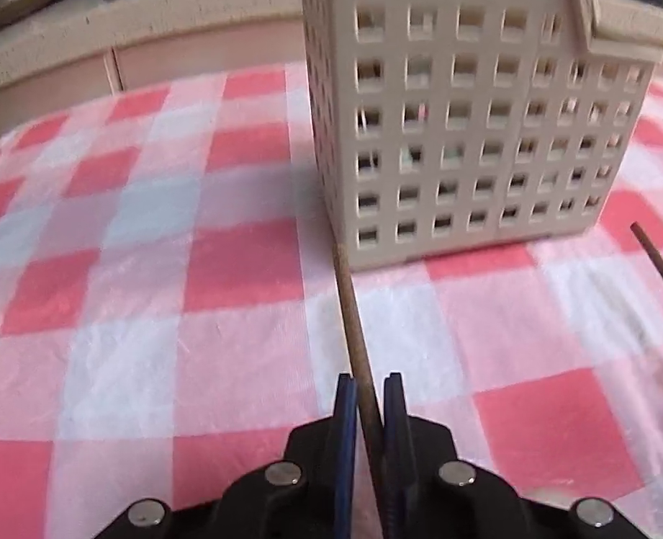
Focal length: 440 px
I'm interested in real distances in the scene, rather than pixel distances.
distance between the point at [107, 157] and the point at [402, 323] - 10 inches
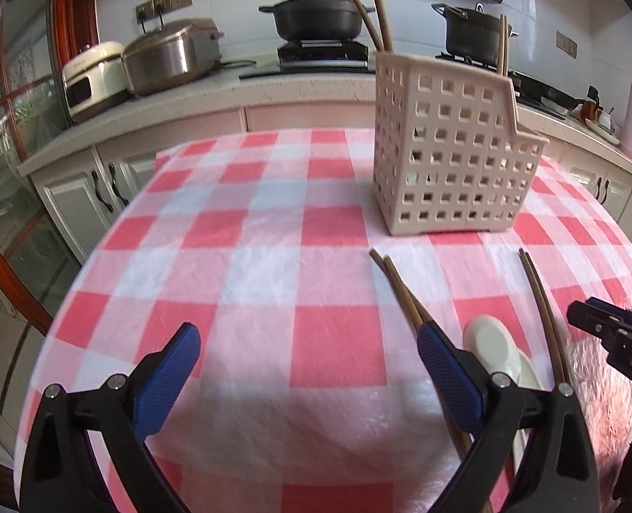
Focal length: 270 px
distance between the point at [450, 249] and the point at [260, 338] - 7 inches
